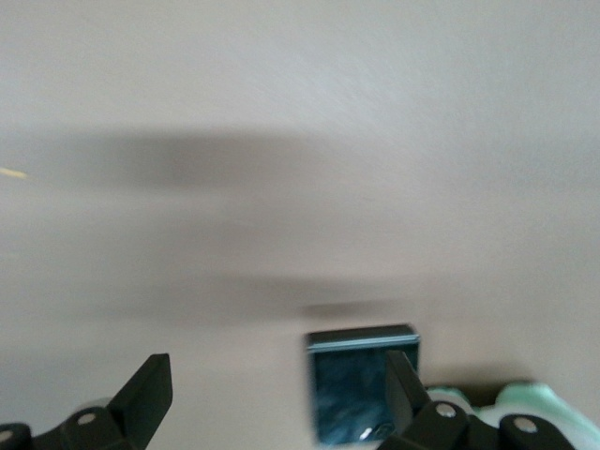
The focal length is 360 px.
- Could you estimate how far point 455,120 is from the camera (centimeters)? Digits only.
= 20.7
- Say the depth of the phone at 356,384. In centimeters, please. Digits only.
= 23.0
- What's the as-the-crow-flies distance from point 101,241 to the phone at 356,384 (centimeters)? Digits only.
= 17.9
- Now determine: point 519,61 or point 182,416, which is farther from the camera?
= point 182,416
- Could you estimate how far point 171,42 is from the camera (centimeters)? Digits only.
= 18.7
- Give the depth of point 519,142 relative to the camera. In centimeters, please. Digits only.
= 21.2
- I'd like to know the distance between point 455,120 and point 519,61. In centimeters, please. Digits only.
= 4.6
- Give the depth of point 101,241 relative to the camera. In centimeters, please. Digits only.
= 21.3
